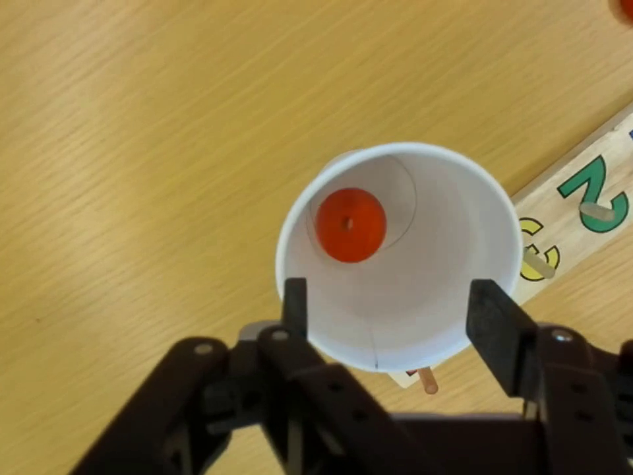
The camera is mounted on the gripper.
**Question:** depth from camera for the red disc at x=362, y=239
No need to be exact.
**Answer:** 10 inches.

**Question:** Going by depth from the camera, is the spot at pixel x=202, y=132 the nearer one relative to the spot at pixel x=237, y=423? Write 1 for yes and 0 for no.
**Answer:** 0

**Question:** 6.6 inches — is the spot at pixel x=351, y=410 closer than that to the camera? Write 1 for yes and 0 for no.
**Answer:** 1

**Question:** What's the distance to the spot at pixel x=486, y=344 from the camera position? No need to be exact.
**Answer:** 6 inches.

**Question:** Find the depth of the spot at pixel x=438, y=183. No need to be exact.
**Answer:** 9 inches.

**Question:** Find the depth of the spot at pixel x=264, y=184. No need to be exact.
**Answer:** 11 inches.

**Question:** The spot at pixel x=196, y=206 is how far from the camera? No need to be exact.
**Answer:** 11 inches.

